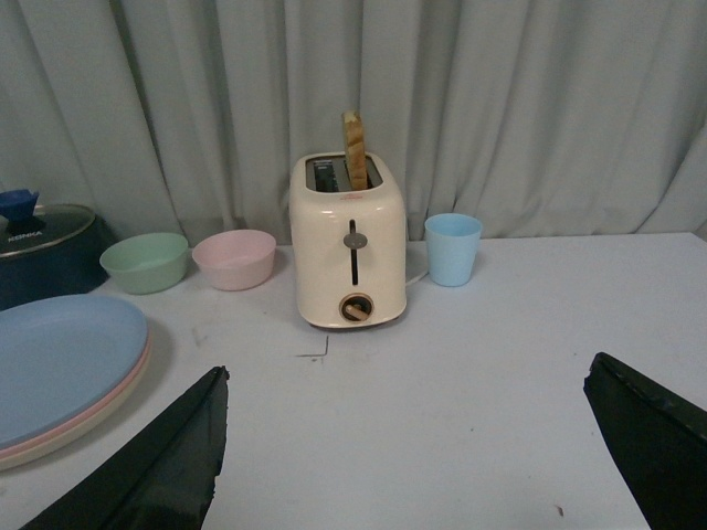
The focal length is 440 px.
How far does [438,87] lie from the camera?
599 mm

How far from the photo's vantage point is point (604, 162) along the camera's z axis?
25.73 inches

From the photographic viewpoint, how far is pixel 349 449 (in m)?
0.387

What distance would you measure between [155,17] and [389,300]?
445 mm

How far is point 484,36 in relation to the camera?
0.549m

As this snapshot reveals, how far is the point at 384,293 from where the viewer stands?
50.0 cm

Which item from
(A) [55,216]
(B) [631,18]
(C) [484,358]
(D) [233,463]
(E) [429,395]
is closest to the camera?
(D) [233,463]

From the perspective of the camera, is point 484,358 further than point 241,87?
No

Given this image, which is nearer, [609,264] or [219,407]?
[219,407]

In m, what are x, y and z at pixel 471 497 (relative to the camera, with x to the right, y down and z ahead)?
(0.094, 0.182, 0.351)

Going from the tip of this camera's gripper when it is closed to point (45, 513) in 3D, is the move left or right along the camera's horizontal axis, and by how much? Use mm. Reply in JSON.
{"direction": "left", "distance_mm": 52}

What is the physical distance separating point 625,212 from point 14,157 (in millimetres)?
931

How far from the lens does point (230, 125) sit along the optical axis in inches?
23.99

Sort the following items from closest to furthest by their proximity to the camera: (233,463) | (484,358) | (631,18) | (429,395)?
1. (233,463)
2. (429,395)
3. (484,358)
4. (631,18)

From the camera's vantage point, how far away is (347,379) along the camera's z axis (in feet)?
1.508

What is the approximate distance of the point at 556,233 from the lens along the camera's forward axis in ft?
2.397

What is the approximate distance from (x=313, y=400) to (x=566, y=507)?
0.767 ft

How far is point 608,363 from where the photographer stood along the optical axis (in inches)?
3.66

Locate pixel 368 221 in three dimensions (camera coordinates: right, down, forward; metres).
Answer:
(0.015, -0.051, 0.459)

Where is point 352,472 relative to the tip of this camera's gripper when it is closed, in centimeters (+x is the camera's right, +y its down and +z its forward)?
(-0.9, 14.7, 26.8)

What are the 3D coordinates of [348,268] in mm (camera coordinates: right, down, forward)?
(-6, -2, 476)

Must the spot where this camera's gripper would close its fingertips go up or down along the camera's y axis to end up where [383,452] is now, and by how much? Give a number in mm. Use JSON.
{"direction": "down", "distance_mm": 137}

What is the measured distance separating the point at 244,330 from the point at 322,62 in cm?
35.4

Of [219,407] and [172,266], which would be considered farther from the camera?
[172,266]

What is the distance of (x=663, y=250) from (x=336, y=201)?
1.833 ft

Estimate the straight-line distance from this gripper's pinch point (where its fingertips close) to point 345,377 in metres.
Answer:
0.374

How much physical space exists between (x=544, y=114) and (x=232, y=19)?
43.3 cm
